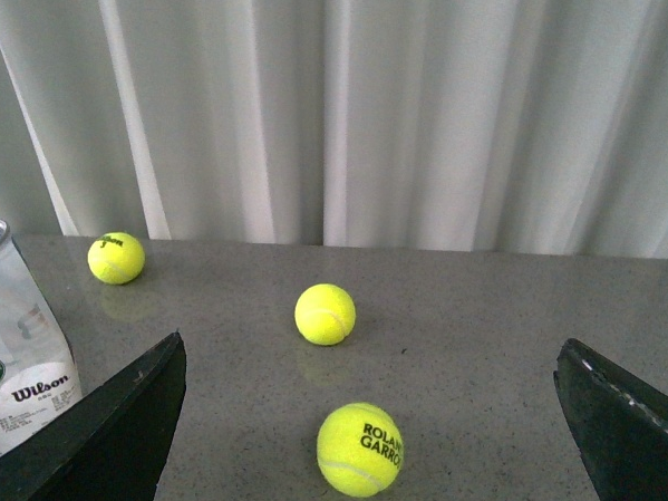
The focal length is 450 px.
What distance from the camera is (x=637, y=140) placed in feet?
2.073

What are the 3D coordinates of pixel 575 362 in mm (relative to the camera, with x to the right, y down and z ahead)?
(51, 23, 94)

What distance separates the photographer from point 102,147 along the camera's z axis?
661mm

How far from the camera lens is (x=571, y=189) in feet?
2.111

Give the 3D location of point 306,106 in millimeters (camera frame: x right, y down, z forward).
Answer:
(-39, -201, 618)

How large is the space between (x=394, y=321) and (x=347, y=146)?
242mm

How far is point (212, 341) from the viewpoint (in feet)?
1.647

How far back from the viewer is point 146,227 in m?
0.719

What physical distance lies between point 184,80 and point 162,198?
173mm

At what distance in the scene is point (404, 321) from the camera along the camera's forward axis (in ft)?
1.783

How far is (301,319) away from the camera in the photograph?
480mm

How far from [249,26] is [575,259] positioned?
57.3cm

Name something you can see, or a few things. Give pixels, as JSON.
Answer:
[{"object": "can", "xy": [13, 348]}]

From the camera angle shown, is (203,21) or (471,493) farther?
(203,21)

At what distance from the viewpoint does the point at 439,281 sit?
2.047 feet

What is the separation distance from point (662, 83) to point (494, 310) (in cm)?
37.5

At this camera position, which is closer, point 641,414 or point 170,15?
point 641,414

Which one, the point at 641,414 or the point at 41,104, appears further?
the point at 41,104
